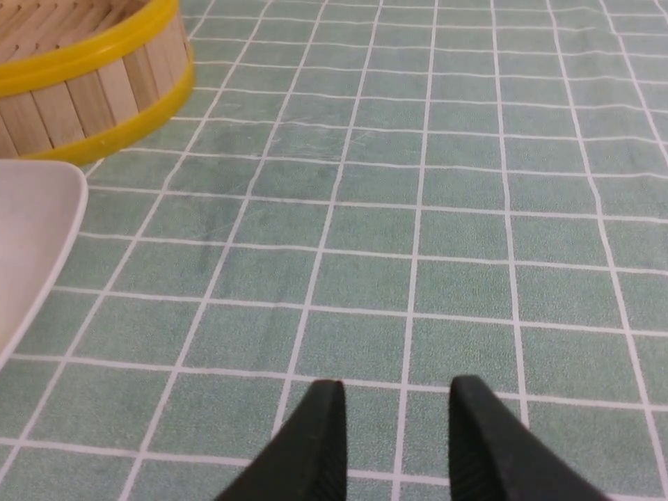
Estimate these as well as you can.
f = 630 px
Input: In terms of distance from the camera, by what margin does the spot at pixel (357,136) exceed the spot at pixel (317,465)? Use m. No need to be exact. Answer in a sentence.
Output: With the spot at pixel (317,465) set to zero depth, the spot at pixel (357,136) sits at 0.32 meters.
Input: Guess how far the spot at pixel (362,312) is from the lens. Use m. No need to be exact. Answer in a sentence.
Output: The distance from the camera to the spot at pixel (362,312) is 0.29 meters.
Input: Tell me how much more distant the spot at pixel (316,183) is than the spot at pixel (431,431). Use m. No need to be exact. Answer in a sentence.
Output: The range offset of the spot at pixel (316,183) beyond the spot at pixel (431,431) is 0.13 meters.
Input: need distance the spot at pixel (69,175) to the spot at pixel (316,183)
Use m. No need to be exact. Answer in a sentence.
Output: Between the spot at pixel (69,175) and the spot at pixel (316,183), the distance is 0.13 meters.
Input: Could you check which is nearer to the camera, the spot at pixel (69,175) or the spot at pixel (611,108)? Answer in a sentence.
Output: Of the spot at pixel (611,108) and the spot at pixel (69,175), the one nearer the lens is the spot at pixel (69,175).
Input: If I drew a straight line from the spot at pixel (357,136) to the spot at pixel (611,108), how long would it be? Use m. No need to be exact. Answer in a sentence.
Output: The Euclidean distance from the spot at pixel (357,136) to the spot at pixel (611,108) measures 0.17 meters.
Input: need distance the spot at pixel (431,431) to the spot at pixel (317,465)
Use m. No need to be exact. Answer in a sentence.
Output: Measured in 3D, the distance from the spot at pixel (431,431) to the spot at pixel (317,465) is 0.17 meters.
